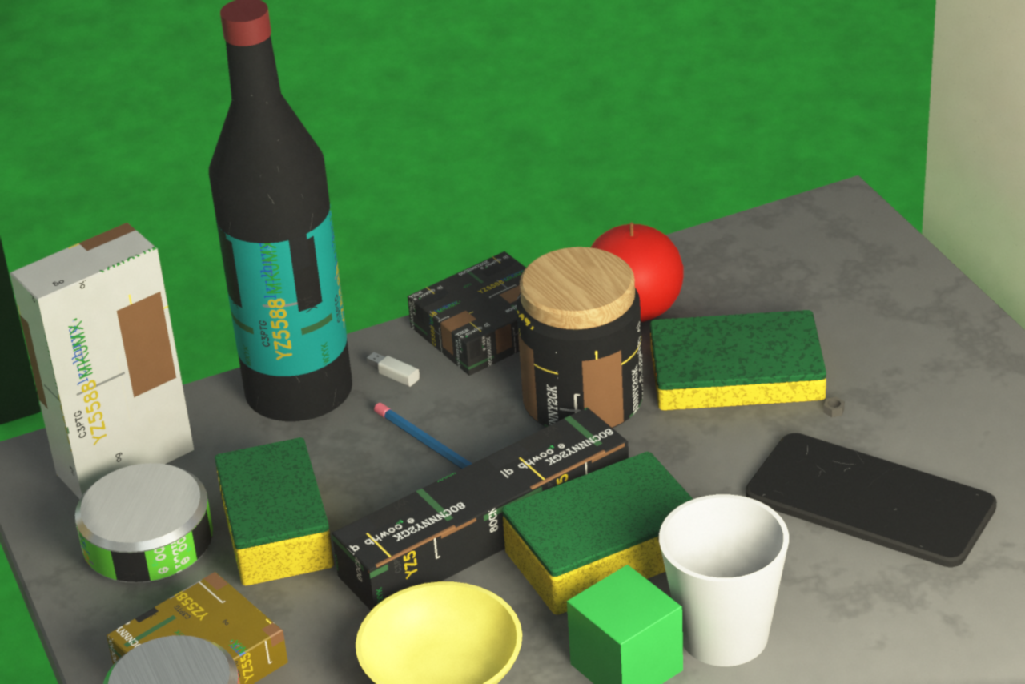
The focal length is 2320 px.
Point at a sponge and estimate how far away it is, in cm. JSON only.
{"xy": [592, 528], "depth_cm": 143.8}
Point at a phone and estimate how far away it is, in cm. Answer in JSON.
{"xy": [873, 499], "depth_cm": 148.9}
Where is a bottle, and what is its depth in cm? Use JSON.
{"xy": [276, 236], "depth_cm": 150.6}
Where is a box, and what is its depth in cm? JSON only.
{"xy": [212, 621], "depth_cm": 140.5}
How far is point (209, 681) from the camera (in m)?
1.251
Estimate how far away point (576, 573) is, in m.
1.418
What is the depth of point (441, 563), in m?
1.454
